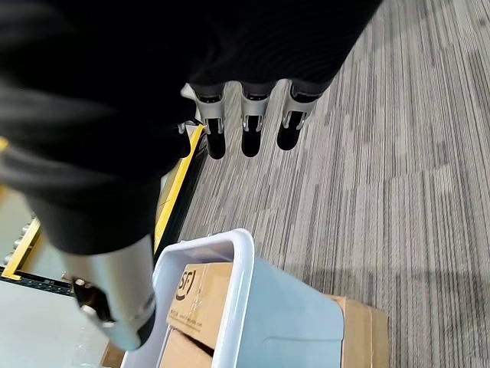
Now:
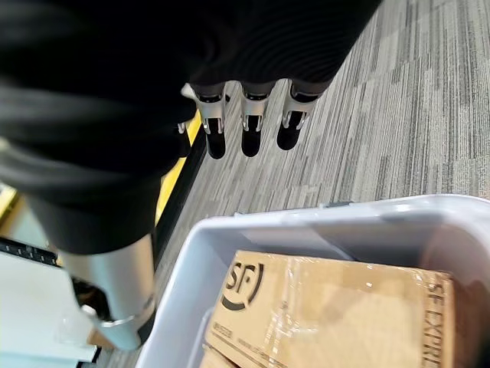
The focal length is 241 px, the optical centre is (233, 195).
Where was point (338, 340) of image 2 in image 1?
[214, 298]
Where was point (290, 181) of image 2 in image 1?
[258, 206]
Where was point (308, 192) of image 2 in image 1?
[270, 214]
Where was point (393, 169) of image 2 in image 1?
[323, 194]
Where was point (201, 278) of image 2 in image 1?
[169, 284]
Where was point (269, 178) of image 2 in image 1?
[243, 204]
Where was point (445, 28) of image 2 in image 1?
[359, 80]
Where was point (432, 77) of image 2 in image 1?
[348, 121]
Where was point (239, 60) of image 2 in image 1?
on the gripper
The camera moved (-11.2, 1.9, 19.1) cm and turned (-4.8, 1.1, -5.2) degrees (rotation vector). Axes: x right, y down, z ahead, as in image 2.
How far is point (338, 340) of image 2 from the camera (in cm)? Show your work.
In image 1: (214, 298)
Lens distortion: small
Corrected for the turn = (214, 298) rotated by (4.8, -1.1, 5.2) degrees = (202, 273)
Parallax in x = 202 - 338 = -136 px
Pixels from centre = 202 - 233 = -31 px
Depth = (focal length · move right - pixels from centre · move ahead) / parallax = (241 · (-11.2) - (-31) · 19.1) / (-136) = (-2699.2 - (-592.1)) / (-136) = -2107.1 / (-136) = 15.5 cm
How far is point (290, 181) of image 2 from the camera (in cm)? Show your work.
In image 1: (258, 206)
Lens distortion: small
Corrected for the turn = (258, 206) rotated by (4.8, -1.1, 5.2) degrees = (253, 188)
Parallax in x = 253 - 290 = -37 px
Pixels from centre = 253 - 233 = 20 px
Depth = (focal length · move right - pixels from centre · move ahead) / parallax = (241 · (-11.2) - 20 · 19.1) / (-37) = (-2699.2 - 382) / (-37) = -3081.2 / (-37) = 83.3 cm
